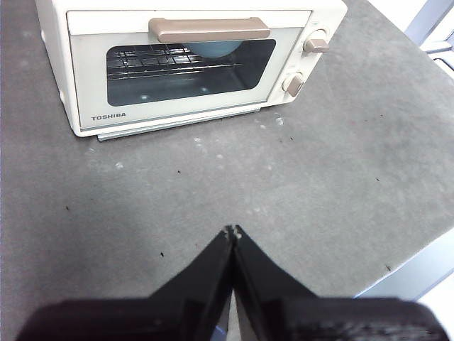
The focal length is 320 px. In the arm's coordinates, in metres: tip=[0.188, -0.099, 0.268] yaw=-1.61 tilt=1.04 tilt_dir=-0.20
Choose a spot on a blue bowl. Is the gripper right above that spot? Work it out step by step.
Blue bowl: pixel (213, 48)
Spot straight below the gripper: below the image
Offset right in the image ≈ 0.006 m
Offset up in the image ≈ 0.316 m
Image right, in the arm's axes = (cos(yaw), sin(yaw)) = (cos(-1.61), sin(-1.61)) = (-0.039, -0.999)
Image up, in the arm's axes = (-sin(yaw), cos(yaw)) = (0.999, -0.039)
Move = offset right × image right + offset up × image up = 0.006 × (-0.039, -0.999) + 0.316 × (0.999, -0.039) = (0.315, -0.018) m
New position = tip + move = (0.188, -0.099) + (0.315, -0.018) = (0.503, -0.117) m
Distance to move = √(0.315² + (-0.018)²) = 0.316 m
Lined up (within 0.02 m)? 0.316 ≥ 0.02, so no
